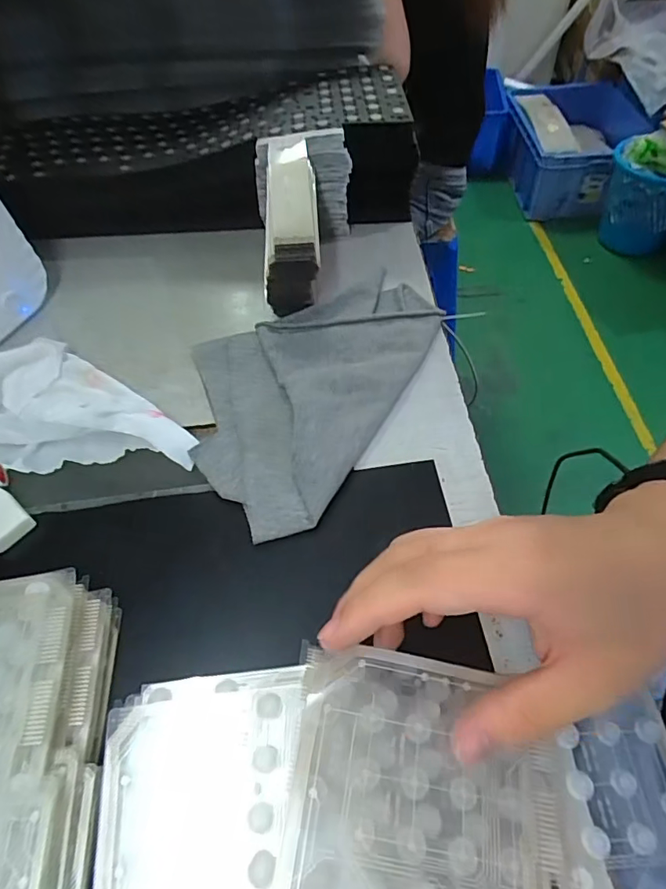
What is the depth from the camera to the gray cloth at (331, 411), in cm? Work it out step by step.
Opposite edges: (416, 292), (252, 542)
Actual span across the line of sight ≈ 20.6 cm
Apparent span = √((416 - 252)² + (542 - 292)²) = 299 px
Focal length ≈ 510 px
Distance = focal length × actual span / apparent span = 510 × 20.6 / 299 = 35.1 cm
